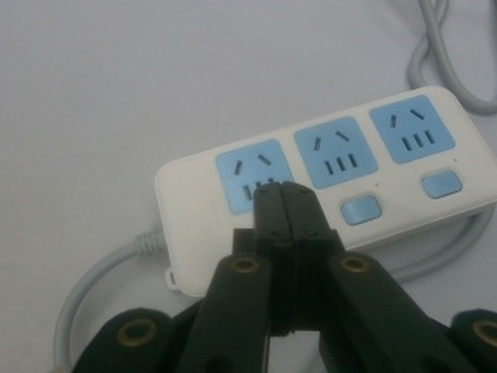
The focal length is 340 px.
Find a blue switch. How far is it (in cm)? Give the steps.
Pixel: (441, 184)
Endpoints: (425, 189), (459, 179)
Size in pixels = √((459 − 425)² + (189 − 179)²) = 35 px
True size ≈ 1.8 cm
Depth = focal length × true size ÷ size in pixels = 340 × 1.8 ÷ 35 = 17.5 cm
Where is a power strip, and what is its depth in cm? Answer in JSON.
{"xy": [395, 160], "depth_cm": 16.6}
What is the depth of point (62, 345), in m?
0.160
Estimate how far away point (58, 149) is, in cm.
21.4
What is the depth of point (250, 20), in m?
0.246
